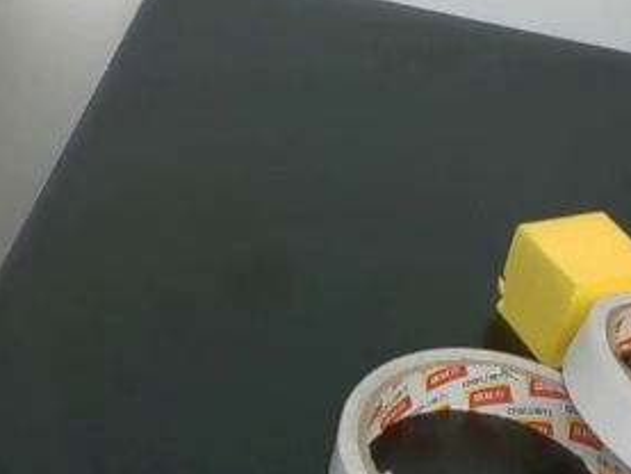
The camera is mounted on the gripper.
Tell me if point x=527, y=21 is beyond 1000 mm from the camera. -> no
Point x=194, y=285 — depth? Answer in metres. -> 0.470 m
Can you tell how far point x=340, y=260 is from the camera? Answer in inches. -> 19.6 in
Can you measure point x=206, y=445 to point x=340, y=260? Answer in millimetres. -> 116 mm
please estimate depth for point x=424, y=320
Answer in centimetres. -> 47.6 cm
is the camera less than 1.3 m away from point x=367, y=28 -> yes
